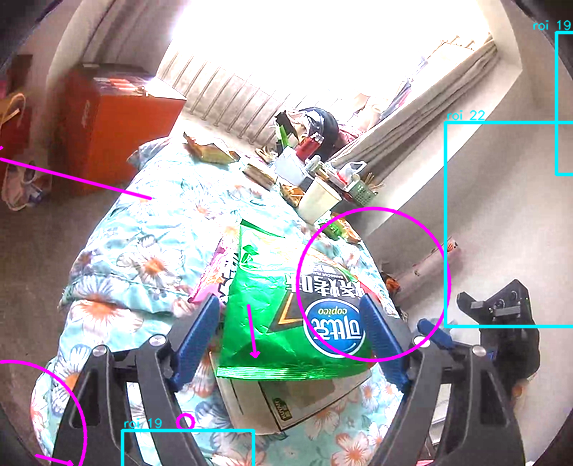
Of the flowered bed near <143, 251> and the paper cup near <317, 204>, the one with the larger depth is the paper cup.
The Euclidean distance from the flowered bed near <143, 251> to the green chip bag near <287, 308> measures 5.8 inches.
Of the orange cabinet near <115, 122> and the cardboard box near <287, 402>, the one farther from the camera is the orange cabinet.
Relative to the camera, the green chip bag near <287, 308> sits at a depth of 7.0 inches.
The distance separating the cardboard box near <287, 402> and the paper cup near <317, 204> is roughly 14.4 inches.
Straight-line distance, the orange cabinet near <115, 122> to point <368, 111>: 80.0 inches.
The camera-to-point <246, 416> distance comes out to 5.2 inches.
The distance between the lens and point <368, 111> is 68.6 inches.
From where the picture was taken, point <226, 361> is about 5.6 inches away.
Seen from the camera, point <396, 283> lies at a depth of 58.3 inches.
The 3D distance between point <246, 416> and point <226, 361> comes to 2.1 inches.
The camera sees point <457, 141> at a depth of 40.9 inches.
